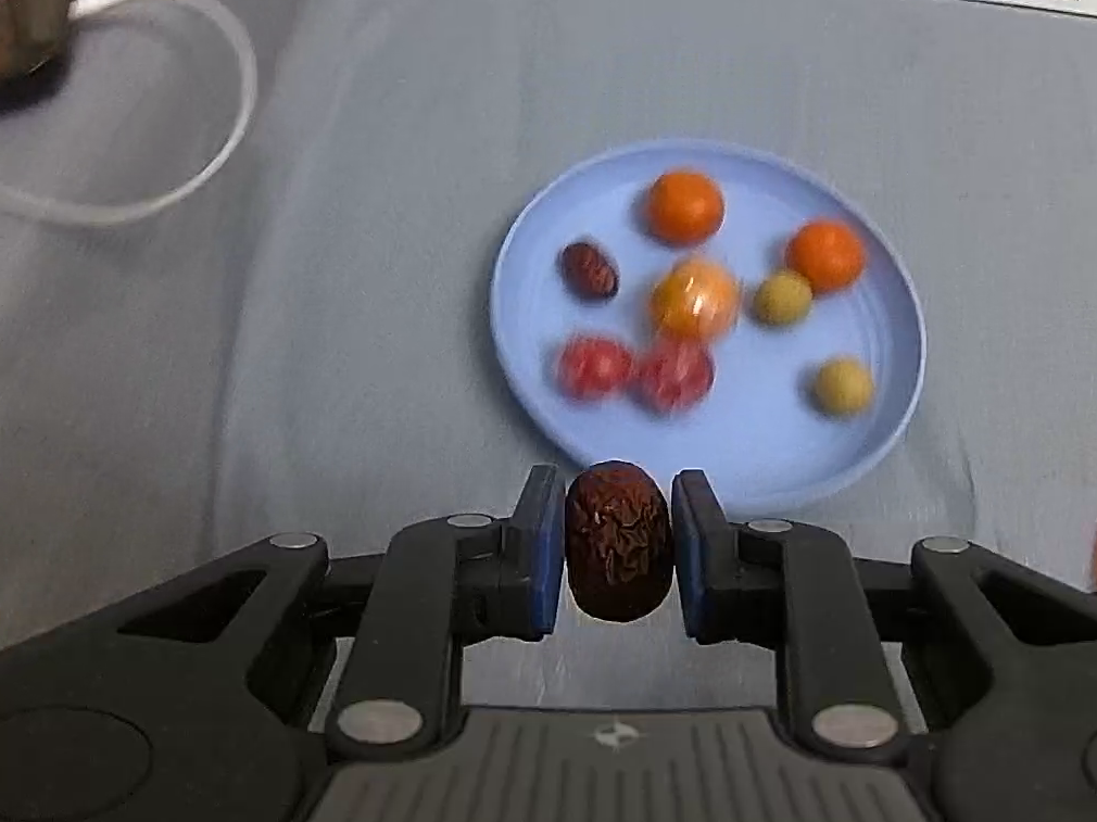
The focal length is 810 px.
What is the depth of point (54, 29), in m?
0.22
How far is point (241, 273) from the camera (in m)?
0.35
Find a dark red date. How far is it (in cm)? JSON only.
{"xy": [616, 552], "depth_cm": 12.7}
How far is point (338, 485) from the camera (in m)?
0.32
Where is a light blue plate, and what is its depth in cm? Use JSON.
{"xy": [872, 433], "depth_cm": 34.0}
